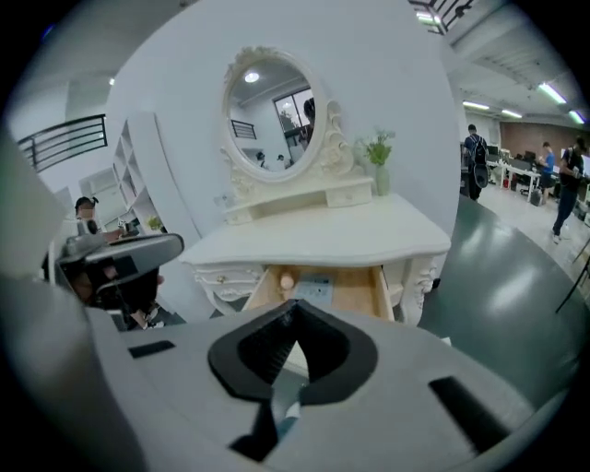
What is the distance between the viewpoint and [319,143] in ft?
1.72

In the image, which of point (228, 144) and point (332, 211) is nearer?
point (332, 211)

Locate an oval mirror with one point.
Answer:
[277,111]

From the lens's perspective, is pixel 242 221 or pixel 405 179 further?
pixel 242 221

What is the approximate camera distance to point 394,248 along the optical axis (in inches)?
9.71

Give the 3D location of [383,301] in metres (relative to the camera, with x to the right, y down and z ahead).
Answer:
(0.178, 0.144, 0.236)

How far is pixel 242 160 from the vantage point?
2.162 feet

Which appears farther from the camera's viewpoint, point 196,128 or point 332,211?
point 196,128

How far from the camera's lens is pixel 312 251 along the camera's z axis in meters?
0.32

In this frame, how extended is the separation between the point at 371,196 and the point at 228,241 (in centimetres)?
63.5

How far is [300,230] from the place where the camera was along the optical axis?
444 mm

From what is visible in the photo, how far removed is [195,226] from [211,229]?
21.0 centimetres

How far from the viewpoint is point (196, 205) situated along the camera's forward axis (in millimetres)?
974

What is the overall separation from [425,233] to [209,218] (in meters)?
1.24

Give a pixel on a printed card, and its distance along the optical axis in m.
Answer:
(314, 289), 0.378 m

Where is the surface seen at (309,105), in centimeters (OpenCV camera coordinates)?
(5.7, -55.2, 48.3)

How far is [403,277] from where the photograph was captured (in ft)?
0.97

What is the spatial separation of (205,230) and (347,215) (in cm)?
116.8

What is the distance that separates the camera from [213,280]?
20.21 inches
